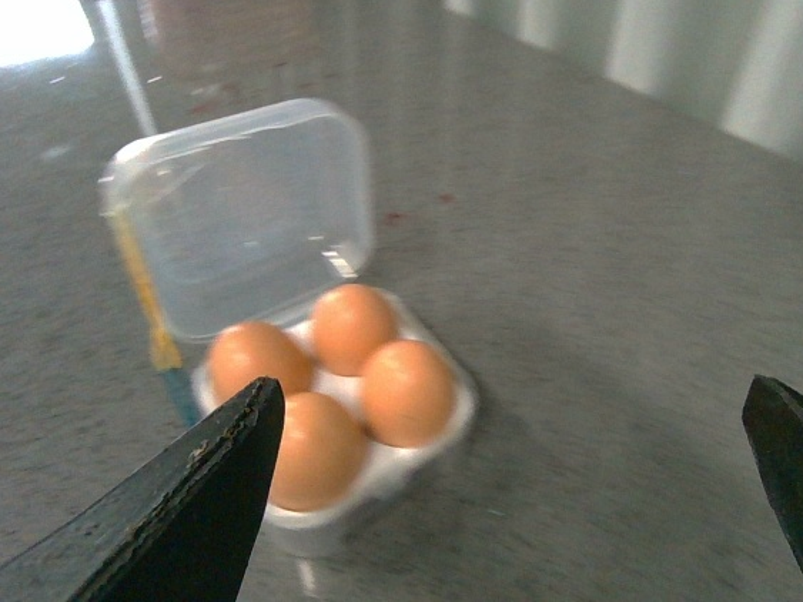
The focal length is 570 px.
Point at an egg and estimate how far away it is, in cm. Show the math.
Pixel: (407, 380)
Edge pixels: (408, 340), (408, 447)
Span in pixels = 447 - 340 = 107 px
Real span ≈ 4.3 cm
Distance from the camera = focal length · real span / span in pixels = 570 · 4.3 / 107 = 22.9 cm
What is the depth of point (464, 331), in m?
0.33
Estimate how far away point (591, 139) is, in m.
0.53
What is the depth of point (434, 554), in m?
0.23
